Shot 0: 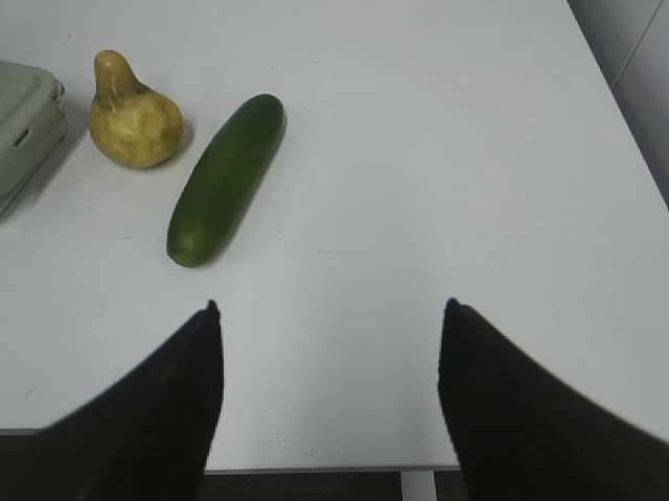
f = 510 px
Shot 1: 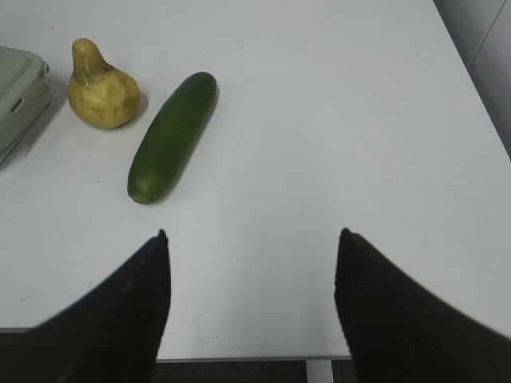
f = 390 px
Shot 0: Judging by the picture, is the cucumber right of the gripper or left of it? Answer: left
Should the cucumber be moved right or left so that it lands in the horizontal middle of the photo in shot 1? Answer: right
